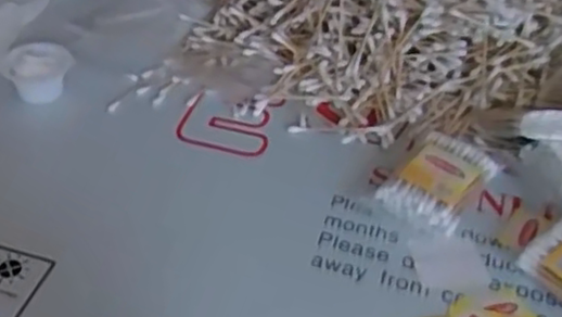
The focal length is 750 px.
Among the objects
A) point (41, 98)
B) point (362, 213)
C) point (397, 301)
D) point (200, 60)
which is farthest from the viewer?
point (200, 60)

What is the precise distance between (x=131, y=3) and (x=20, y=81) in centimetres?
16.2

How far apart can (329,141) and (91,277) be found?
0.717 ft

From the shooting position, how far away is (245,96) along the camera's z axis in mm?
583

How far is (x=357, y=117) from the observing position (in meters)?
0.564

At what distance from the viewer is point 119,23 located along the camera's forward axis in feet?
2.134

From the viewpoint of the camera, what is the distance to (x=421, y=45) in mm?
581

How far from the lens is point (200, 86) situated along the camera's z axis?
1.918 ft

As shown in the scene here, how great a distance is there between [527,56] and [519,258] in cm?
18.6

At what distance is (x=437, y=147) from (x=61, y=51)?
0.971 ft

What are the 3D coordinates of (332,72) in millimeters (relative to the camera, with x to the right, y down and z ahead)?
(40, -67, 587)

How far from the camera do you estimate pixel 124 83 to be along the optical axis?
1.956 feet

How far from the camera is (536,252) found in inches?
18.09

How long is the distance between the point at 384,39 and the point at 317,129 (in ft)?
0.309

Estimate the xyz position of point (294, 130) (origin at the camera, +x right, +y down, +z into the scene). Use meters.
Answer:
(0.010, -0.021, 0.563)

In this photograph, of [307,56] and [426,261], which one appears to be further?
[307,56]

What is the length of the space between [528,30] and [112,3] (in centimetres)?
36.4

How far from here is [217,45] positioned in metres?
0.632

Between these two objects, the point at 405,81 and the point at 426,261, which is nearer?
the point at 426,261

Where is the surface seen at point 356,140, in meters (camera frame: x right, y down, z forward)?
(0.054, -0.013, 0.553)

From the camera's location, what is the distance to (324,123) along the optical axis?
1.863 feet

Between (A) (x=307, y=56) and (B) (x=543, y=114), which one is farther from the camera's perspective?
(A) (x=307, y=56)

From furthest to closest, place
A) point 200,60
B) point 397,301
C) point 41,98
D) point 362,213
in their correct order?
point 200,60 → point 41,98 → point 362,213 → point 397,301
